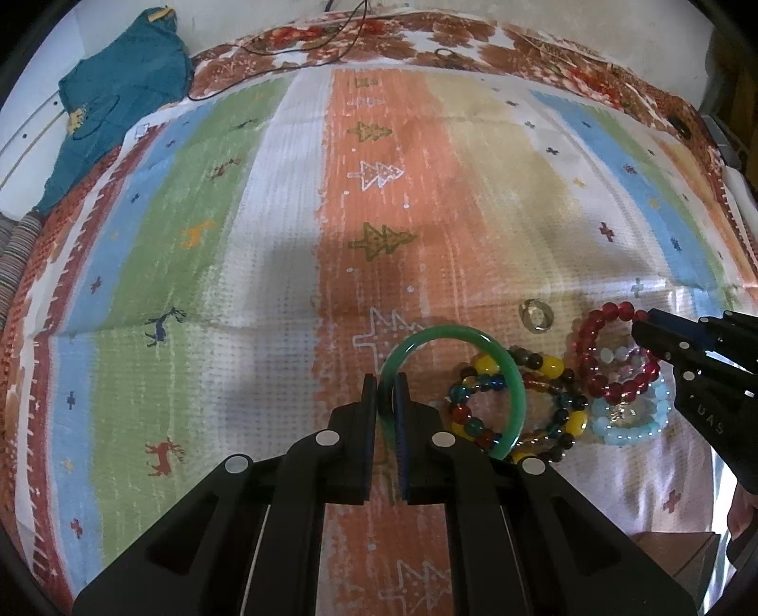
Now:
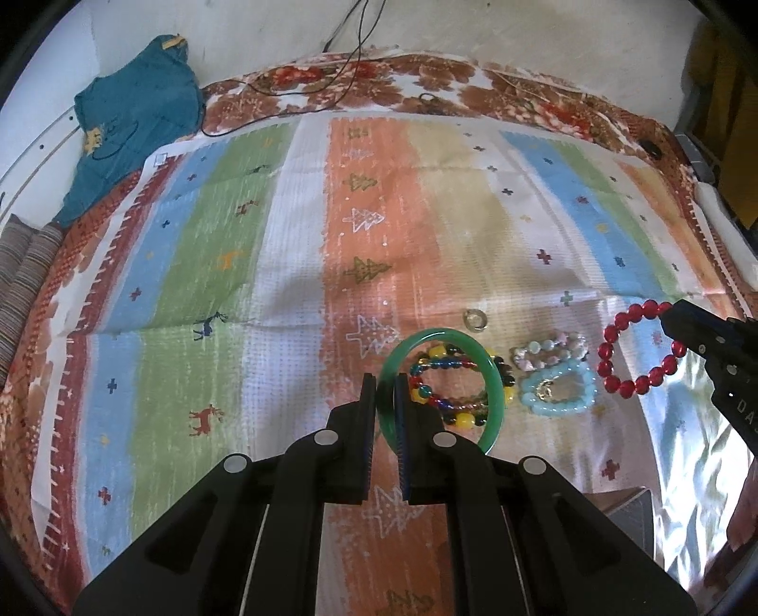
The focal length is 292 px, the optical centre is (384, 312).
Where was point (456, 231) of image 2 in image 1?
[500, 191]
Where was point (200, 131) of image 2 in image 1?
[186, 97]
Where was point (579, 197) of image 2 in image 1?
[626, 166]
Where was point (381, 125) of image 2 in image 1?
[393, 75]
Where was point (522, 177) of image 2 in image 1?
[565, 137]
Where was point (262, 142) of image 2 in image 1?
[251, 98]
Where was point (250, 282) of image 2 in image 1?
[219, 262]
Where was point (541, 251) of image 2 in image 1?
[603, 225]
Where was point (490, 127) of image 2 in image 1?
[517, 85]
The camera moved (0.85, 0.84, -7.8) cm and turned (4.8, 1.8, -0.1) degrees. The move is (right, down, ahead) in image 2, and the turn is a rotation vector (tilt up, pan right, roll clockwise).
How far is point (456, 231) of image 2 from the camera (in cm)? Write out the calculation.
Match in image 1: (500, 191)
Lens distortion: too large to triangulate
Depth by eye ≈ 28.5 cm
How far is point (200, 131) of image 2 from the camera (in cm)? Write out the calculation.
Match in image 1: (186, 97)
Lens distortion: too large to triangulate
Depth by eye ≈ 42.4 cm
